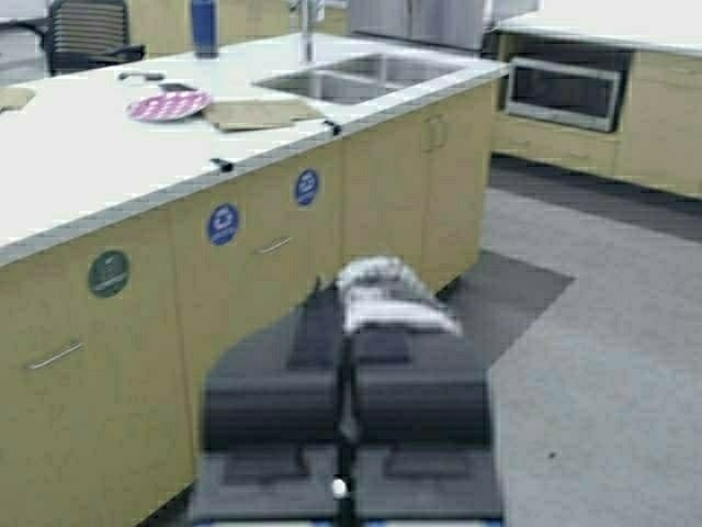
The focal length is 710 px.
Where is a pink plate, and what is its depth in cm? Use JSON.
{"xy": [177, 104], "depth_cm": 173.3}
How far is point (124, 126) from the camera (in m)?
1.616
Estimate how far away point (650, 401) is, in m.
2.184
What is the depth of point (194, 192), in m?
1.426
